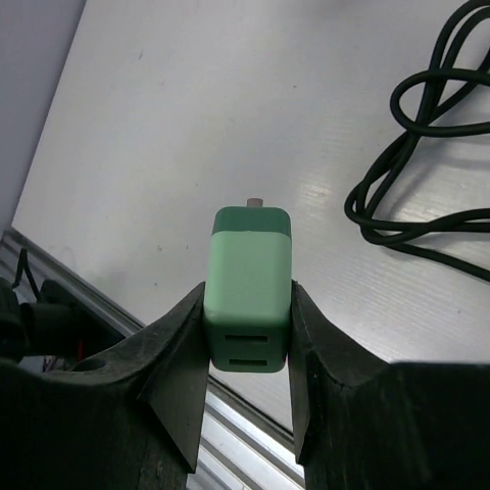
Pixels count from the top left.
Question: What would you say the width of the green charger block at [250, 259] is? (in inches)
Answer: Probably around 1.0 in.

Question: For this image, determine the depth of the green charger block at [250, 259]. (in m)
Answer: It's about 0.124 m away.

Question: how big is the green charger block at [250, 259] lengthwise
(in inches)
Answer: Looks like 2.1 in.

